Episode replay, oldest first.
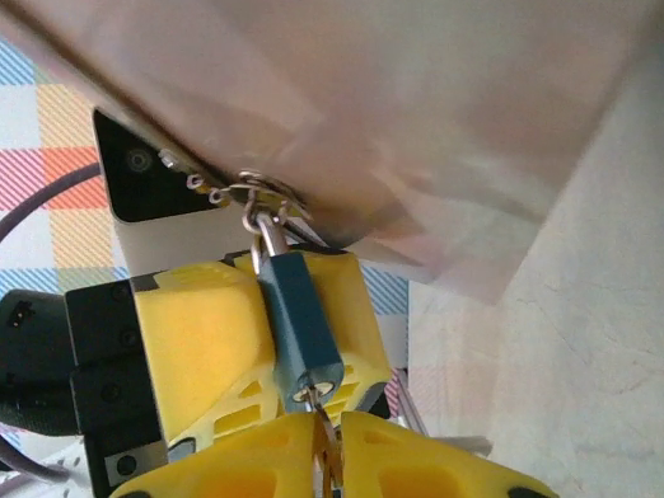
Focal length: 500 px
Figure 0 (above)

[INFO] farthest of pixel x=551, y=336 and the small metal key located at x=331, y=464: pixel x=551, y=336
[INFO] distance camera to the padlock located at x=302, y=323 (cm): 9.4
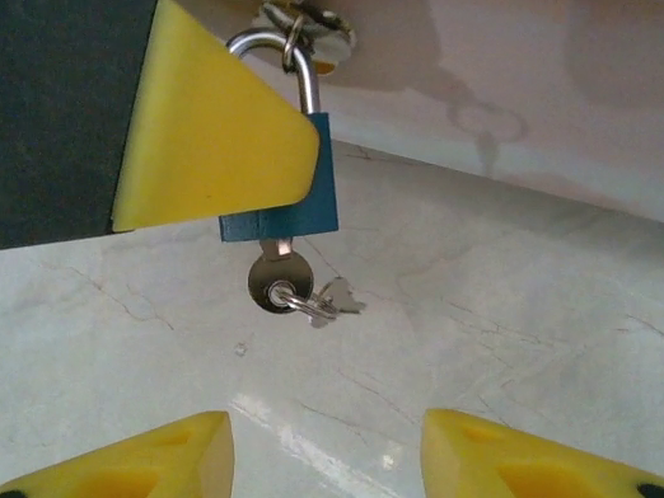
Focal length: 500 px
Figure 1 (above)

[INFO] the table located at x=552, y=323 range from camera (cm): 16.2
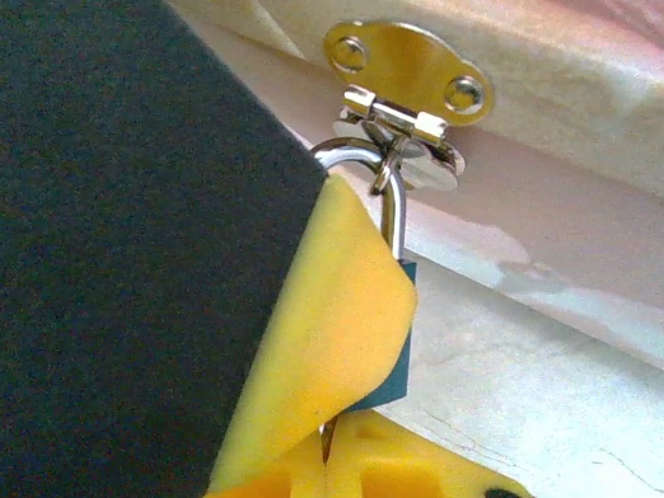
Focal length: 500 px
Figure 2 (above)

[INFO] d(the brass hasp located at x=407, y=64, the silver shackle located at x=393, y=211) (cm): 2.8
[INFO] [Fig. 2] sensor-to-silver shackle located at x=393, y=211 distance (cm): 8.9
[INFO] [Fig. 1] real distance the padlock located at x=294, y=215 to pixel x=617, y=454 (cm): 12.6
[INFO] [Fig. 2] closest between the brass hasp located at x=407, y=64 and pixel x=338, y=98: brass hasp located at x=407, y=64
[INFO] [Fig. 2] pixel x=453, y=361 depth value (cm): 16.6
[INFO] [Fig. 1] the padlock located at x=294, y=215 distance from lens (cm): 9.9
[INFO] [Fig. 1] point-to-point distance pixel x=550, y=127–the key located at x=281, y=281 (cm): 6.6
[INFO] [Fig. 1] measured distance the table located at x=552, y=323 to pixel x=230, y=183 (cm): 12.3
